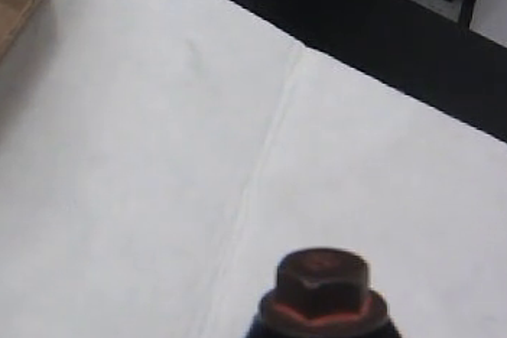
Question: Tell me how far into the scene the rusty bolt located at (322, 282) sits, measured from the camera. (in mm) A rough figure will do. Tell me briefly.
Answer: About 109 millimetres.

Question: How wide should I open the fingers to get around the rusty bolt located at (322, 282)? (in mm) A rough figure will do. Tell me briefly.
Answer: Maybe 15 millimetres.

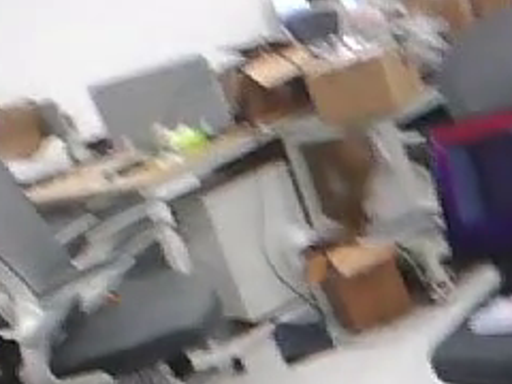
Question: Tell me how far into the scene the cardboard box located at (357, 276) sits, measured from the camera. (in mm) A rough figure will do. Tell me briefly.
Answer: About 3593 millimetres.

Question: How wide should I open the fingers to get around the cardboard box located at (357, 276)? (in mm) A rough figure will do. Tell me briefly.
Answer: Maybe 267 millimetres.

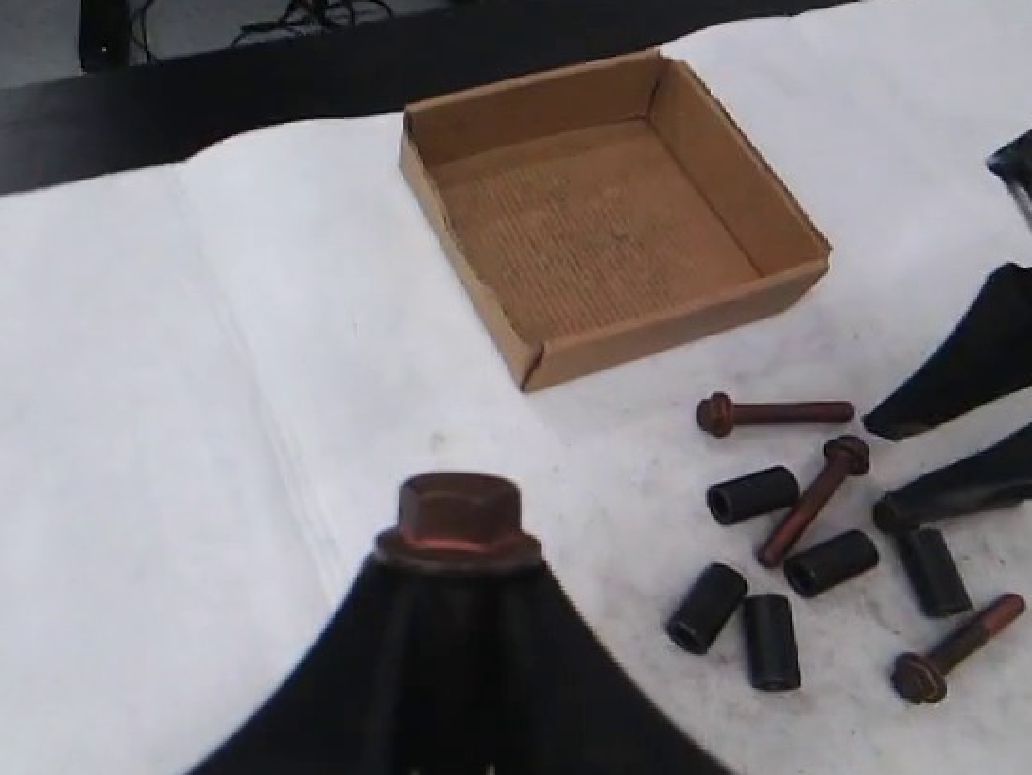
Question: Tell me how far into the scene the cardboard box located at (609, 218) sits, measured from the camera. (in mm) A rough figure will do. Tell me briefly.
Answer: About 482 millimetres.

